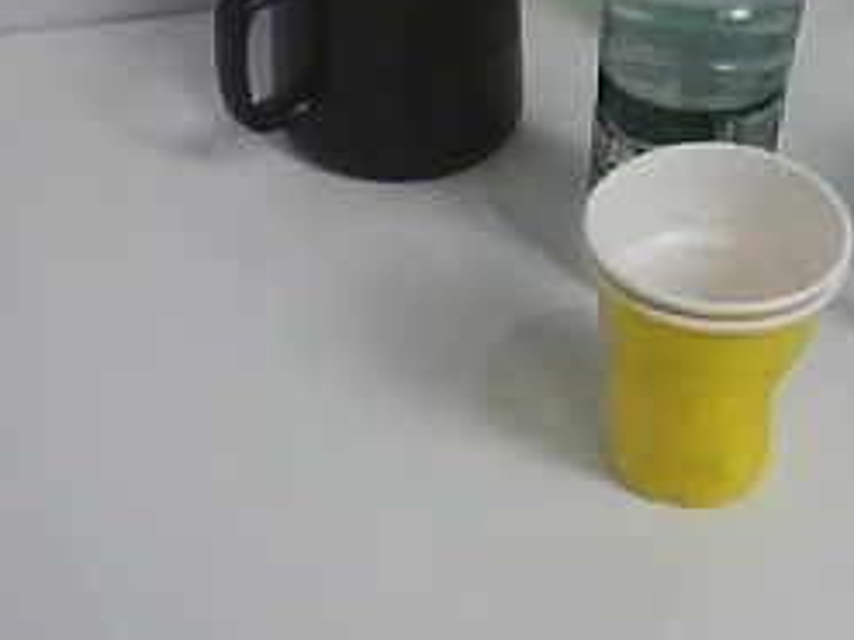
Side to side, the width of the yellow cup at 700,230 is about 2 inches.
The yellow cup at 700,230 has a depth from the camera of 19 inches.
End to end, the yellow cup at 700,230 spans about 4 inches.
